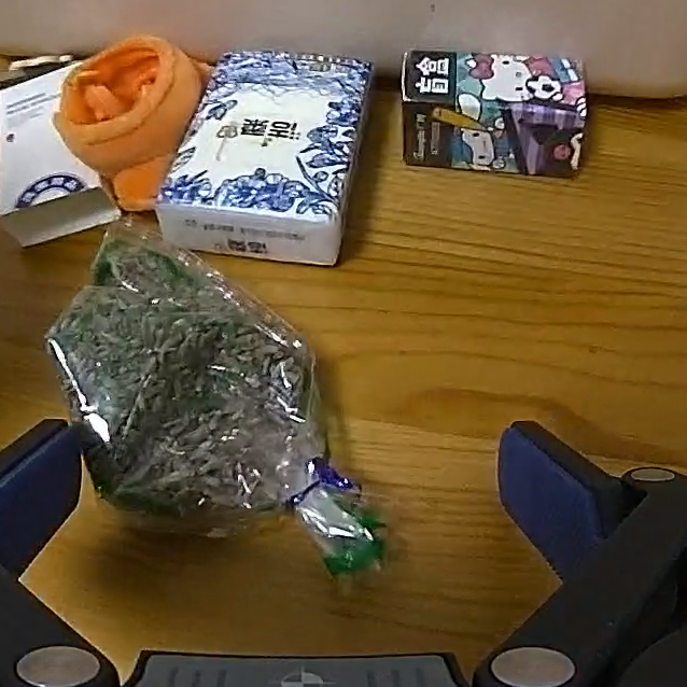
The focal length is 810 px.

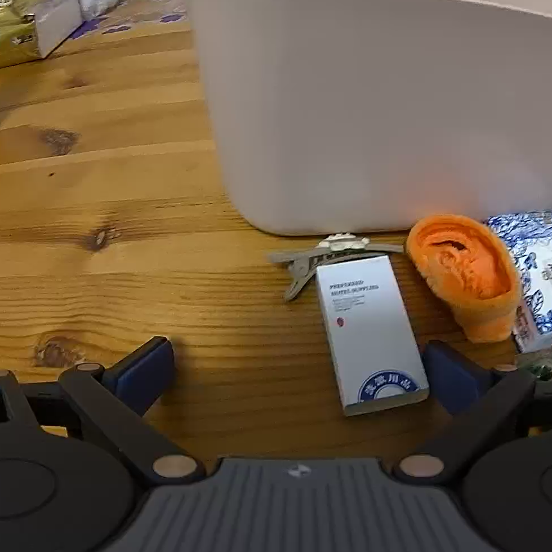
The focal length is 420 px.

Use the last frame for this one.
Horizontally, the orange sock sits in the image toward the right.
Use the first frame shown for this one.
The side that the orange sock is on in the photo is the left.
